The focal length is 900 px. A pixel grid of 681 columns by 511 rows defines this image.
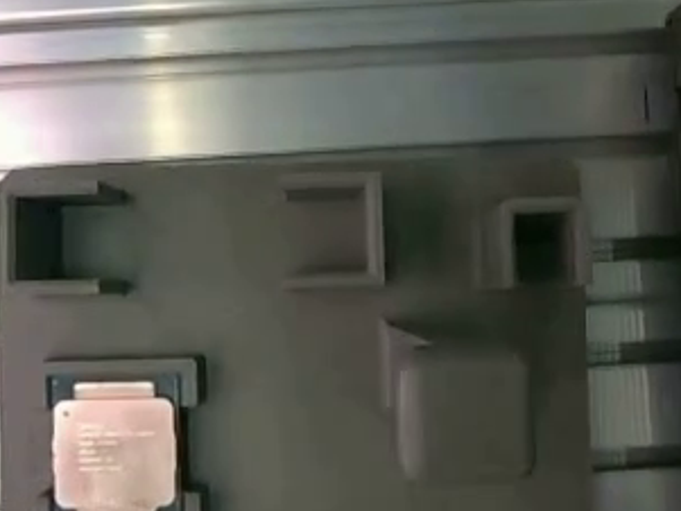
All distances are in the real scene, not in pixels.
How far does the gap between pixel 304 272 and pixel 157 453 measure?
83mm

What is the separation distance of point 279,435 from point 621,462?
130 mm

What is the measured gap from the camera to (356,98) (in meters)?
0.341

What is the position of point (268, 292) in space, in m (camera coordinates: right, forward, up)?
(-0.027, 0.332, -0.014)

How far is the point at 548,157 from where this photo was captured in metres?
0.341

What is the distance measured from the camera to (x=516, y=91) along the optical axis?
0.343 meters

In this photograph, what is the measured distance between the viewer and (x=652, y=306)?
1.128 feet

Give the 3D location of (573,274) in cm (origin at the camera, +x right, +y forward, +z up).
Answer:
(7.8, 30.1, -0.6)

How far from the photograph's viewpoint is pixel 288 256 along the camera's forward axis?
13.08 inches

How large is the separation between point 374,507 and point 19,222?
16.2cm

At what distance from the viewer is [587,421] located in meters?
0.337

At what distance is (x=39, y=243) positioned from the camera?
31.1cm

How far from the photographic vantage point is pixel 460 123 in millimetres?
342

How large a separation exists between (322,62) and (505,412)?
7.43 inches

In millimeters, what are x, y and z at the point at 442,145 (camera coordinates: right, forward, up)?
(39, 343, 42)

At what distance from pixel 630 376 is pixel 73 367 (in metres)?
0.206

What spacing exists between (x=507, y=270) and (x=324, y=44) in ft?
0.378

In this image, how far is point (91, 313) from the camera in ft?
1.083
